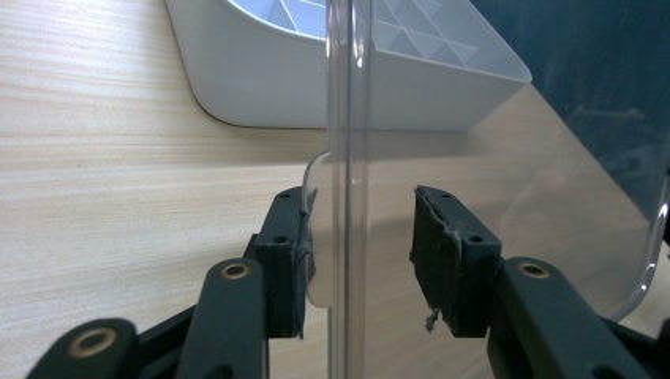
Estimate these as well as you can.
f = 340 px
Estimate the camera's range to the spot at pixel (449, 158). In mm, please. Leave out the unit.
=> 174
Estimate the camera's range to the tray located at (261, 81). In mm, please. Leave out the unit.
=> 193
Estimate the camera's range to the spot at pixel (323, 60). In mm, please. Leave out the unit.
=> 191
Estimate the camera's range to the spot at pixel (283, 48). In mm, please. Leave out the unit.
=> 176
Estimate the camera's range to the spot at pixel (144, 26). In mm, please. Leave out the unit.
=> 235
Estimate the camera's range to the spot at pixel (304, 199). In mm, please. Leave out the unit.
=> 100
